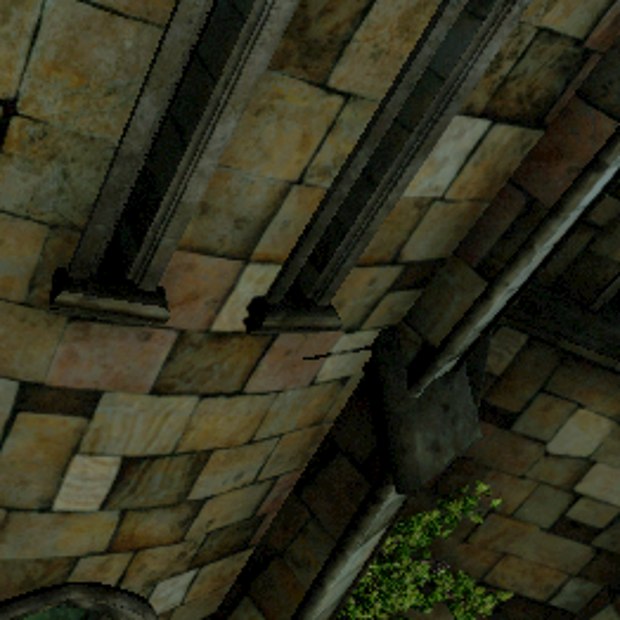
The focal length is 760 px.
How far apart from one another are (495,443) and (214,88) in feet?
17.4

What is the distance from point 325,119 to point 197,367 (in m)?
1.43

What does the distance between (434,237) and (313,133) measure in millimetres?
1354

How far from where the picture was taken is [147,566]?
4.83 metres

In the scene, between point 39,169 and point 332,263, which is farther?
point 332,263

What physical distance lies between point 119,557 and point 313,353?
1743 mm

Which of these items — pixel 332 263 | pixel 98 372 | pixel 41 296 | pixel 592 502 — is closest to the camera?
pixel 41 296

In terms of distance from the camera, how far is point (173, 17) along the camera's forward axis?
8.12 ft

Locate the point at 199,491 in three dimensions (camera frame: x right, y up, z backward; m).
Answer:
(-0.69, -1.08, -4.58)

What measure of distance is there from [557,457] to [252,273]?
486 centimetres

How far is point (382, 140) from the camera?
3.52 m

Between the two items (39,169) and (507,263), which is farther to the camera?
(507,263)

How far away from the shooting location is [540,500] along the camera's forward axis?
7.77 meters

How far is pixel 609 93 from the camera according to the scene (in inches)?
157

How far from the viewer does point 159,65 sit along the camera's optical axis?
257 cm

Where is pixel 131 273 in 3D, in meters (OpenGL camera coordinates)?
(-0.79, 0.16, -3.22)

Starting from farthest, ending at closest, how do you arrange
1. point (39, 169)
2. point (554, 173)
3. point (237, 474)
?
1. point (237, 474)
2. point (554, 173)
3. point (39, 169)

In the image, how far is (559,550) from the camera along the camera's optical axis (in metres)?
8.16

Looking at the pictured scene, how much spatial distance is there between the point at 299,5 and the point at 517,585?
7.12 m

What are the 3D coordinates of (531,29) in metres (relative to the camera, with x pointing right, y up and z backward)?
(0.88, 1.19, -3.39)

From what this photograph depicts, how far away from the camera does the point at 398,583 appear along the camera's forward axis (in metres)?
7.89

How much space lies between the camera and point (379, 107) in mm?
3172

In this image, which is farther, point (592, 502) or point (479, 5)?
point (592, 502)
